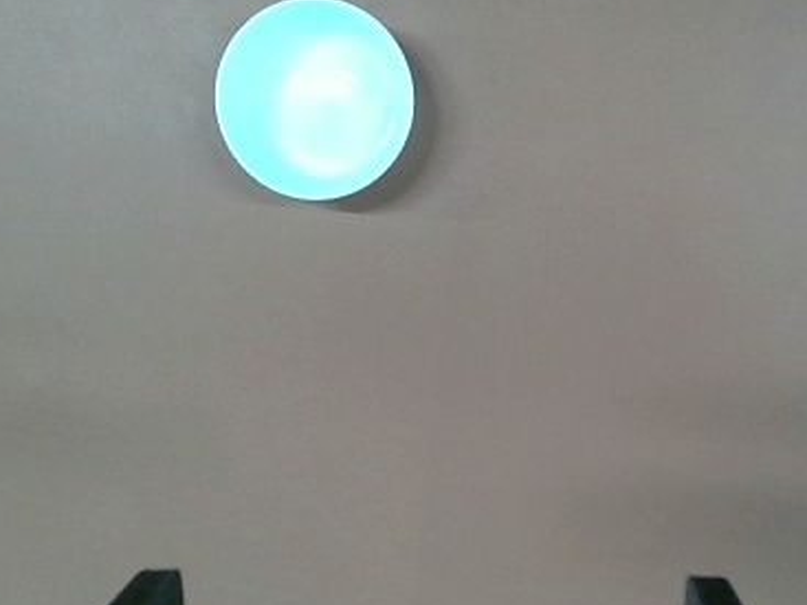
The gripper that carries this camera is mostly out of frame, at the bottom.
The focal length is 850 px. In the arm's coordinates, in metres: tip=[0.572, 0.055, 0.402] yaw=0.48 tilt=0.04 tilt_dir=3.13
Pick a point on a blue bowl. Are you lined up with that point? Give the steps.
Blue bowl: at (315, 102)
Where the gripper would land: (497, 315)
Error right in the image ≈ -0.115 m
Error up in the image ≈ 0.140 m
Image right, in the arm's axes = (cos(yaw), sin(yaw)) = (cos(0.48), sin(0.48)) = (0.887, 0.462)
Image up, in the arm's axes = (-sin(yaw), cos(yaw)) = (-0.462, 0.887)
Move = error right × image right + error up × image up = -0.115 × (0.887, 0.462) + 0.140 × (-0.462, 0.887) = (-0.167, 0.071) m
Target = tip + move = (0.572, 0.055) + (-0.167, 0.071) = (0.405, 0.126) m
Length of the move = √((-0.167)² + 0.071²) = 0.181 m
Lined up (within 0.02 m)? 0.181 ≥ 0.02, so no
